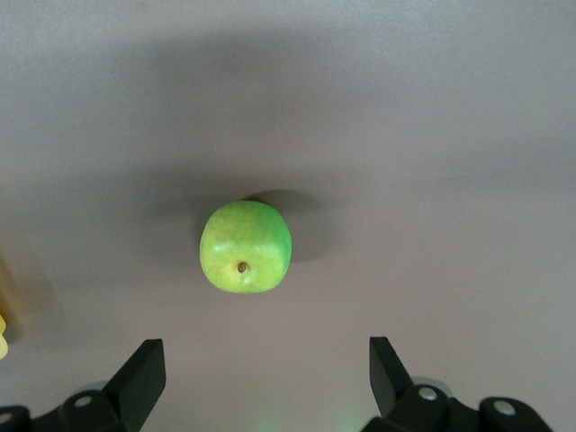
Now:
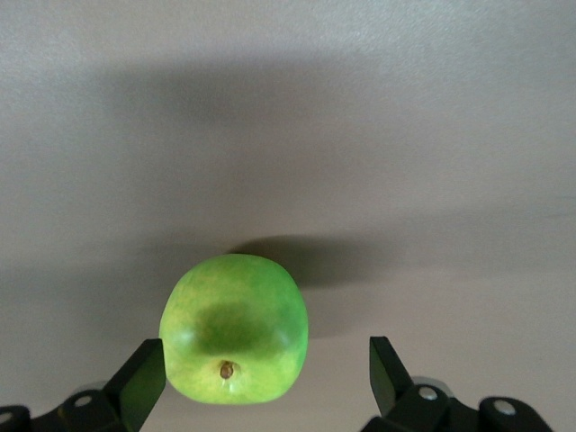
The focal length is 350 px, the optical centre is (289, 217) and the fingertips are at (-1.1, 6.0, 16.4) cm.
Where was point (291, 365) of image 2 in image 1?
[280, 264]
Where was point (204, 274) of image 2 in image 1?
[228, 210]
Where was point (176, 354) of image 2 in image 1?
[212, 256]
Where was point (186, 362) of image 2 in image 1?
[218, 260]
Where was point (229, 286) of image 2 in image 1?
[244, 217]
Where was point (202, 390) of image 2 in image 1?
[226, 280]
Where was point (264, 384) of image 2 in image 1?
[264, 276]
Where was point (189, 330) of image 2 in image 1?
[220, 242]
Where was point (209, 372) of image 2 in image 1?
[231, 268]
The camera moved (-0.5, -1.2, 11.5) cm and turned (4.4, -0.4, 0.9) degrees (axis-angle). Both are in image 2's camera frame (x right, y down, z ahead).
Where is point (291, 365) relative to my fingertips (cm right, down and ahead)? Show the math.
Same point in image 1: (280, 264)
Lens distortion: small
Corrected for the turn = (280, 264) rotated by (-4.4, 0.4, -0.9) degrees = (283, 292)
Parallax in y = 292 - 365 = -73 px
Pixels from centre = 292 - 217 = 75 px
Depth = (focal length · move down - pixels from centre · move ahead) / parallax = (350 · (-1.2) - 75 · 11.5) / (-73) = (-420 - 862.5) / (-73) = -1282.5 / (-73) = 17.6 cm
Right of the camera = (x - centre x) · depth / focal length = (291 - 289) · 17.6 / 350 = 0.1 cm
Down from the camera = (y - centre y) · depth / focal length = (365 - 217) · 17.6 / 350 = 7.4 cm
From the fingertips = (right, down, depth) - fingertips = (0.1, 7.4, 17.6) - (-1.1, 6.0, 16.4) = (1.2, 1.4, 1.2) cm
Would closing now pinch that exact spot? maybe
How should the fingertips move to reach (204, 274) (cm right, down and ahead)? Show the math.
Same point in image 1: (228, 210)
Lens distortion: small
Corrected for the turn = (228, 210) rotated by (-4.4, 0.4, -0.9) degrees = (231, 238)
Parallax in y = 238 - 274 = -36 px
Pixels from centre = 238 - 217 = 21 px
Depth = (focal length · move down - pixels from centre · move ahead) / parallax = (350 · (-1.2) - 21 · 11.5) / (-36) = (-420 - 241.5) / (-36) = -661.5 / (-36) = 18.4 cm
Right of the camera = (x - centre x) · depth / focal length = (204 - 289) · 18.4 / 350 = -4.5 cm
Down from the camera = (y - centre y) · depth / focal length = (274 - 217) · 18.4 / 350 = 3.0 cm
From the fingertips = (right, down, depth) - fingertips = (-4.5, 3.0, 18.4) - (-1.1, 6.0, 16.4) = (-3.4, -3.0, 2.0) cm
Would closing now pinch that exact spot? no
